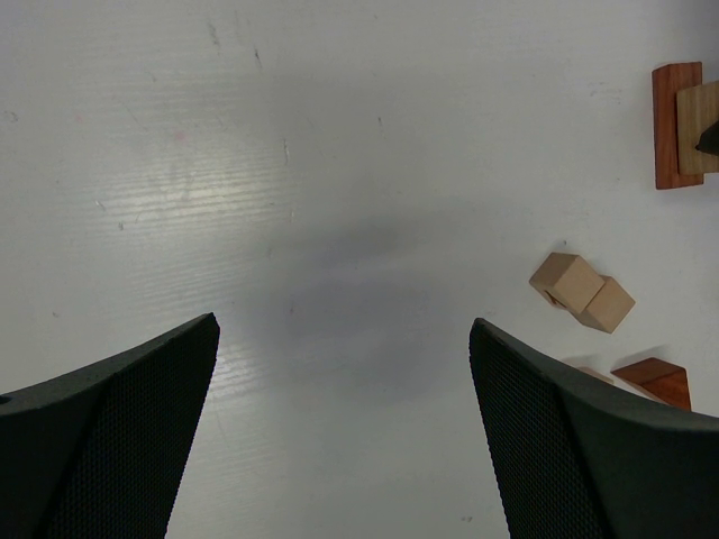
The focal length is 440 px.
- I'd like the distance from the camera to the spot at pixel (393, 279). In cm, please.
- Approximately 30.2 centimetres.
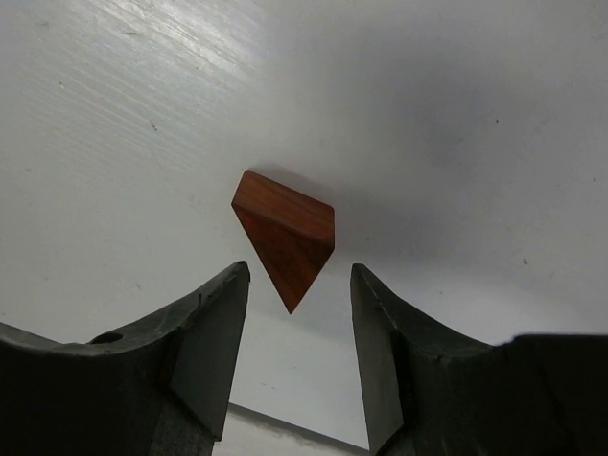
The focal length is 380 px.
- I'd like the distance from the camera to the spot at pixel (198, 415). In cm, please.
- Approximately 8.9 centimetres.
